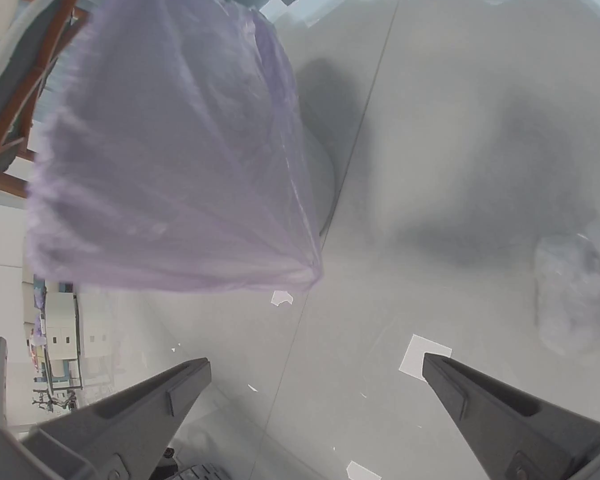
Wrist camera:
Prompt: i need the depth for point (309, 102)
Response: ~32 centimetres

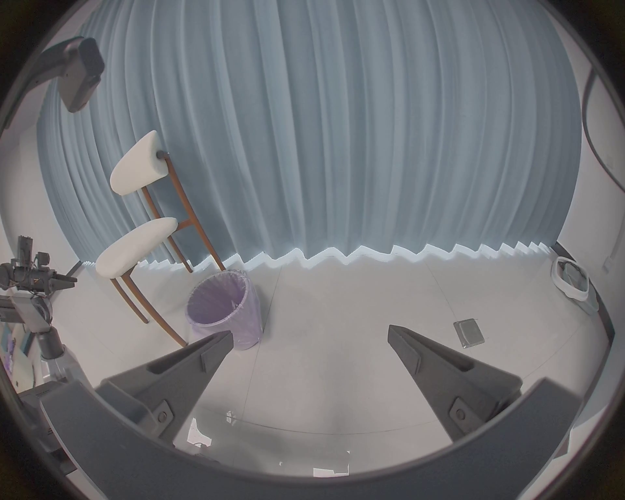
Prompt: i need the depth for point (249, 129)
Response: ~57 centimetres

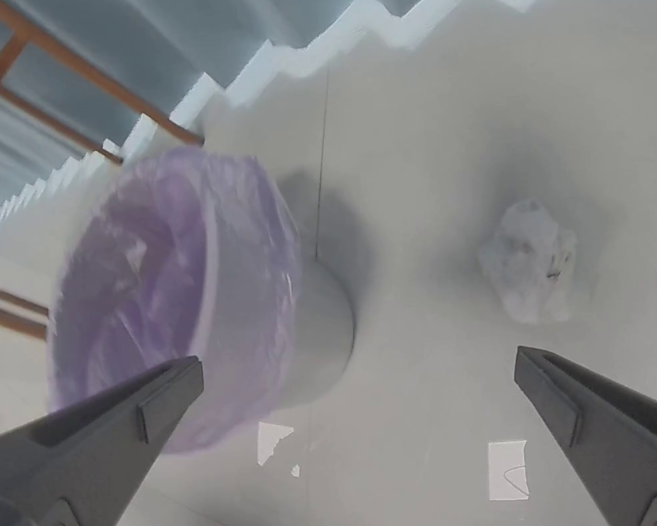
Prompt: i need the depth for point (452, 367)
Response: ~34 centimetres

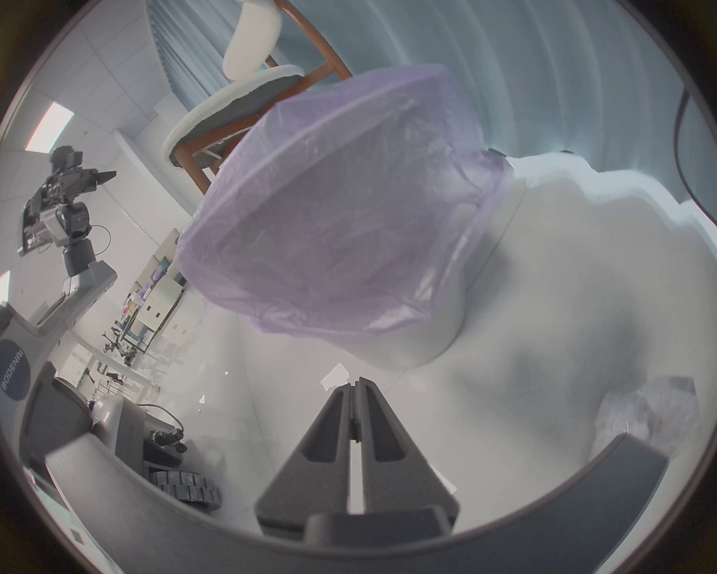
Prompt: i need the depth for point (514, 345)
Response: ~18 centimetres

